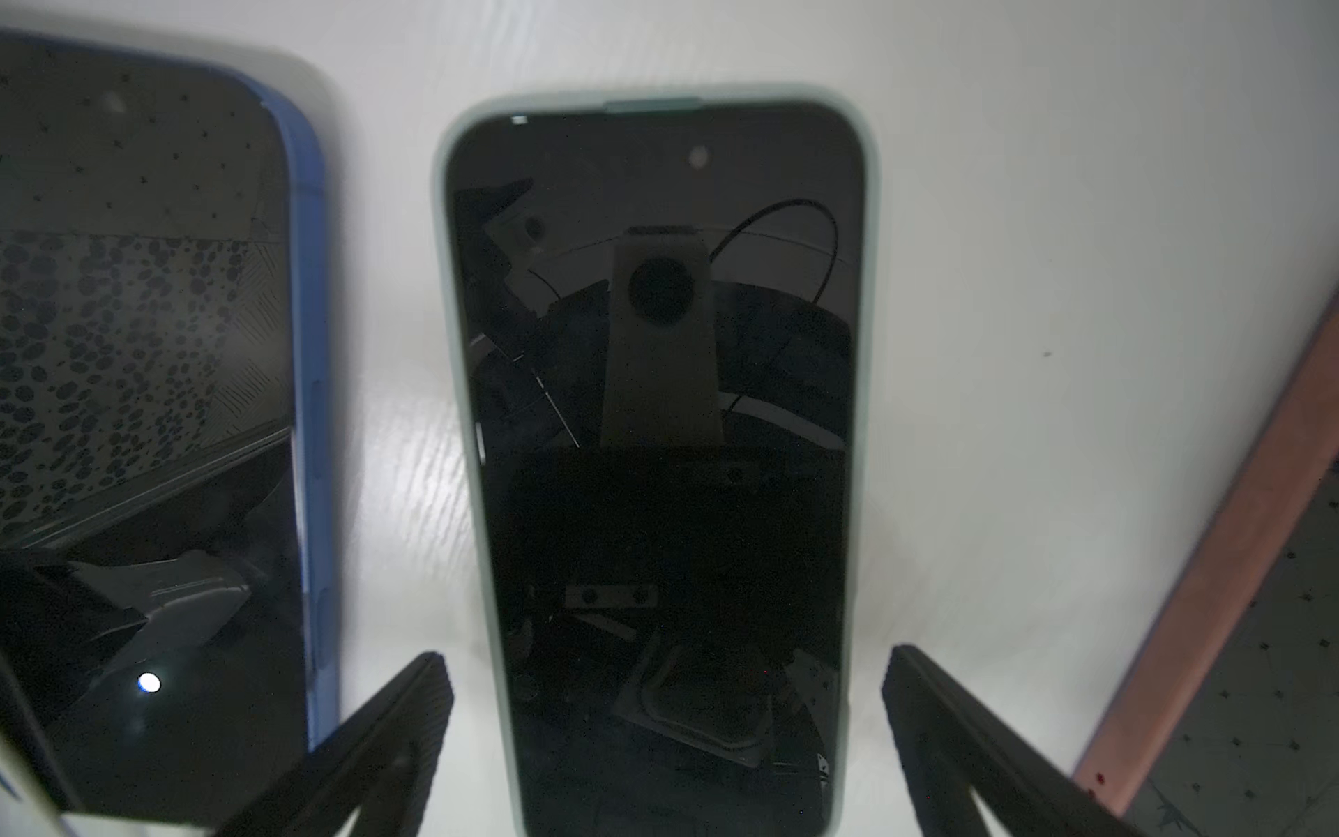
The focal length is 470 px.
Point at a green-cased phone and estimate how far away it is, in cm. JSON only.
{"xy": [652, 434], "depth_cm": 8.9}
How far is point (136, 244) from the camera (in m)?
0.080
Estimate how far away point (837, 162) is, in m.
0.080
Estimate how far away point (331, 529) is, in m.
0.099
